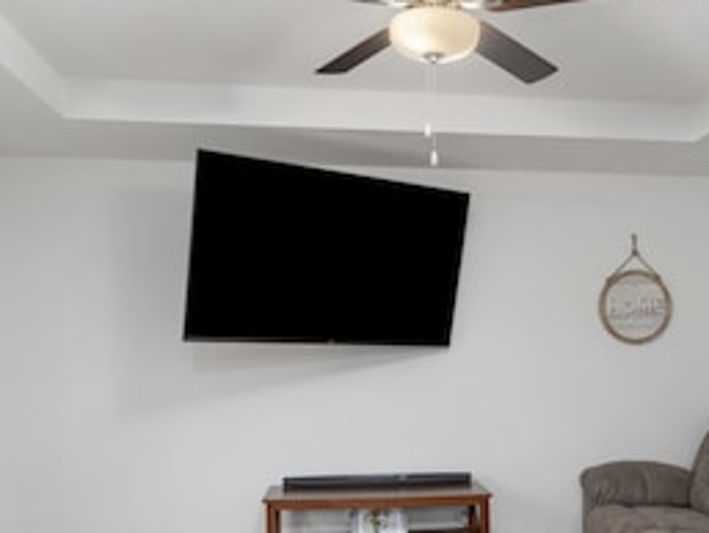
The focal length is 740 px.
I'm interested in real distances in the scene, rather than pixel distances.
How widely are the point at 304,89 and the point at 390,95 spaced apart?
1.31ft

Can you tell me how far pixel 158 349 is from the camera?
4135mm

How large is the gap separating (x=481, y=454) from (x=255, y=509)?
4.25ft

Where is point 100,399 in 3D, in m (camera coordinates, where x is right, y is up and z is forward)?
(-1.34, -0.73, 4.10)

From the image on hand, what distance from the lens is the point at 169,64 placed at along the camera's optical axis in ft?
11.1

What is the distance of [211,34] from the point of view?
10.0 feet

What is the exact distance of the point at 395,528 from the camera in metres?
3.70

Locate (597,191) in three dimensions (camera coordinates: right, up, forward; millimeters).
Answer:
(1436, 423, 4261)

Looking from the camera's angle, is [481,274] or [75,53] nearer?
[75,53]

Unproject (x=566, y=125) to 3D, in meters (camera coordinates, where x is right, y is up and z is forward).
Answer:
(1.06, 0.68, 3.63)

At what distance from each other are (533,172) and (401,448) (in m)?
1.75

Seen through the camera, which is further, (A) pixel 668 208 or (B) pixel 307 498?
(A) pixel 668 208

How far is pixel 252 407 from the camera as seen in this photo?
410 cm

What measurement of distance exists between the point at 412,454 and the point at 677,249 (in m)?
1.97

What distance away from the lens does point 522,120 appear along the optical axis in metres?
3.62

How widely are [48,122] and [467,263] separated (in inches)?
86.1

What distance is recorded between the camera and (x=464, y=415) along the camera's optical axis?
4.10 metres

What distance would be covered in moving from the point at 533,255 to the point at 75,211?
252 centimetres

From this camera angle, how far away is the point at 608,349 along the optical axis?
4.14m

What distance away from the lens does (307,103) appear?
361 cm
